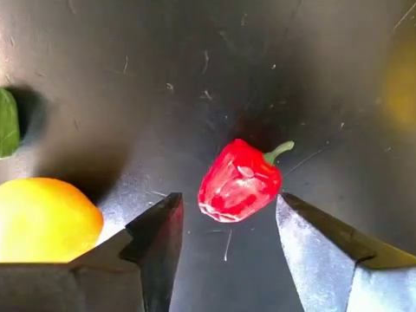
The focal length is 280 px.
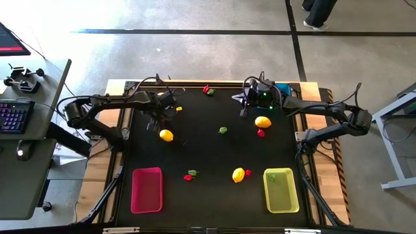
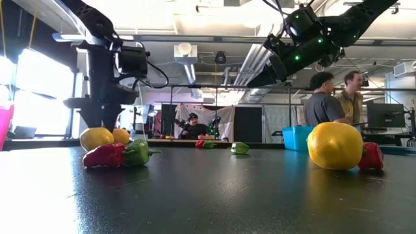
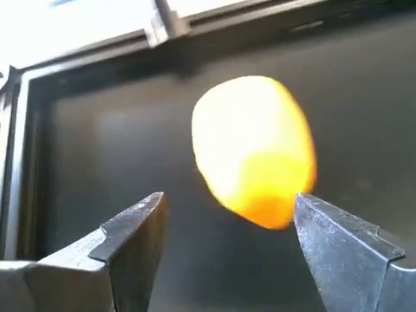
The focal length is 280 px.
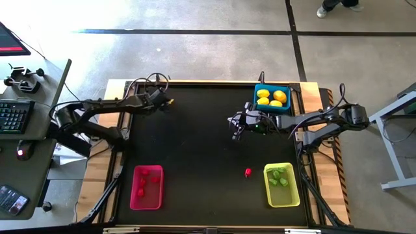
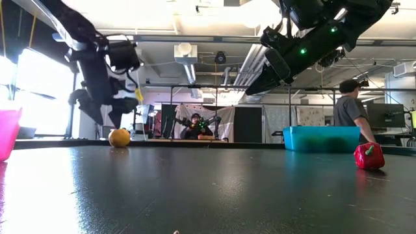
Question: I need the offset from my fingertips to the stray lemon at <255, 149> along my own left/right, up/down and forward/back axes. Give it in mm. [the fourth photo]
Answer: 9mm right, 20mm up, 11mm forward.

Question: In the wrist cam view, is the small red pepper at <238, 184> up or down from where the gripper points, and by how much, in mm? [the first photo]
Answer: 12mm up.

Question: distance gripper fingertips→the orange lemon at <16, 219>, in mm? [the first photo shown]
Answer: Around 88mm.

